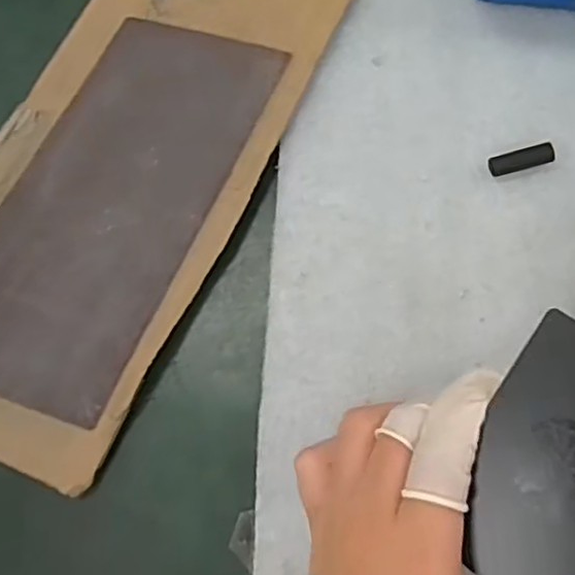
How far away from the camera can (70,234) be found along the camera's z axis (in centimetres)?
33.3

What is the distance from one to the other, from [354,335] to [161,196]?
0.117 meters

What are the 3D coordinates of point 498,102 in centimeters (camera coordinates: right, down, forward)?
(10.7, -9.4, 31.6)

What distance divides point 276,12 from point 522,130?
5.77 inches

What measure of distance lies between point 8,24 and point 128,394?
23.0cm

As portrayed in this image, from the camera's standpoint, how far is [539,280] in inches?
11.38

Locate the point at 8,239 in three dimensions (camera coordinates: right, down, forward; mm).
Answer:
(-132, -25, 337)

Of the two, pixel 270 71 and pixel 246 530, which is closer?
pixel 246 530

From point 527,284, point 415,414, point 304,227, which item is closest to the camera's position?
point 415,414

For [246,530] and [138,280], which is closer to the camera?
[246,530]

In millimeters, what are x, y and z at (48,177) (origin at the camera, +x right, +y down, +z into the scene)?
(-118, -57, 343)

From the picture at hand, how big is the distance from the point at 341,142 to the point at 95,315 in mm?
141

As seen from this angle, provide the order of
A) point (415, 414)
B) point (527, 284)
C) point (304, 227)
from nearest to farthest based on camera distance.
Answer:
point (415, 414) → point (527, 284) → point (304, 227)

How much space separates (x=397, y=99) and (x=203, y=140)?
0.330 ft

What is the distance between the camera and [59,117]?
0.352 meters

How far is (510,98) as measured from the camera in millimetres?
316

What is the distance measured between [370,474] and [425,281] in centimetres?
10.2

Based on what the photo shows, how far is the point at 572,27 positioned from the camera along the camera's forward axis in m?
0.316

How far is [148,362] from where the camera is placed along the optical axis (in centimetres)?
30.8

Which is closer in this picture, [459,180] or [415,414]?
[415,414]

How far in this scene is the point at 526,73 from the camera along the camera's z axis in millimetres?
317

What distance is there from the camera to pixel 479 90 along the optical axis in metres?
0.318

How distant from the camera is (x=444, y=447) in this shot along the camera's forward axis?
0.215 m
